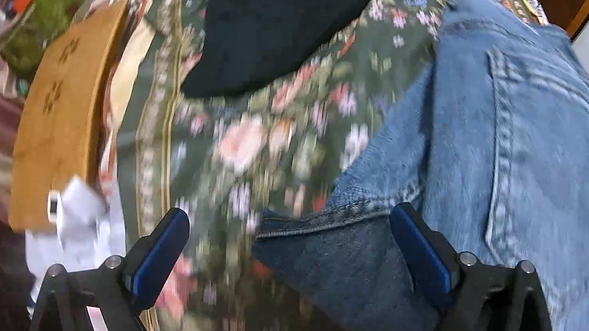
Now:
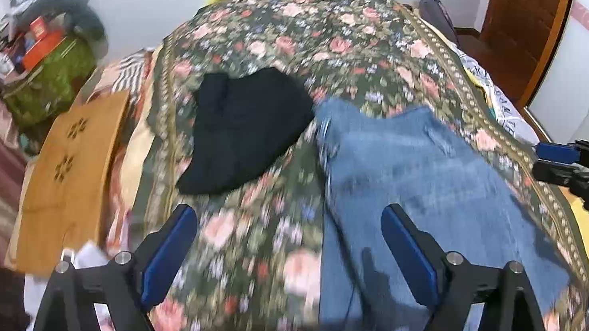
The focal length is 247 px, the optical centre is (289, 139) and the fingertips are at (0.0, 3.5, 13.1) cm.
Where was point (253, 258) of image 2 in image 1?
[303, 188]
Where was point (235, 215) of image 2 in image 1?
[264, 122]
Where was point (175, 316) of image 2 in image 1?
[181, 276]
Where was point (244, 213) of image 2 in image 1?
[279, 118]
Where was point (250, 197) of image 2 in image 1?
[284, 97]
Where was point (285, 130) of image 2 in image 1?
[330, 14]
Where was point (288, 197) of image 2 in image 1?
[360, 92]
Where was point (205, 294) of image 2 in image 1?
[223, 243]
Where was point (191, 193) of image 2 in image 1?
[201, 96]
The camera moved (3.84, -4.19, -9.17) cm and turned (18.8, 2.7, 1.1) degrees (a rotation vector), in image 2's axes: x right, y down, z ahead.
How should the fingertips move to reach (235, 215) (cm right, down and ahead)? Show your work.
In image 1: (264, 122)
Lens distortion: too large to triangulate
Depth by eye ≈ 32.4 cm
Right of the camera ≈ -7.4 cm
Down from the camera ≈ 10.4 cm
Offset = (right, down, depth) - fingertips = (-7.4, 10.4, 32.4) - (0.0, 3.5, 13.1) = (-7.4, 6.9, 19.3) cm
Between the fingers? no
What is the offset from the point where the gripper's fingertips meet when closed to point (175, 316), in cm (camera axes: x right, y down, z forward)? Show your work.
In image 1: (181, 276)
Lens distortion: too large to triangulate
Depth by eye ≈ 20.9 cm
Right of the camera ≈ -13.2 cm
Down from the camera ≈ 20.6 cm
Offset = (right, down, depth) - fingertips = (-13.2, 20.6, 20.9) - (0.0, 3.5, 13.1) = (-13.2, 17.1, 7.8) cm
Between the fingers? no
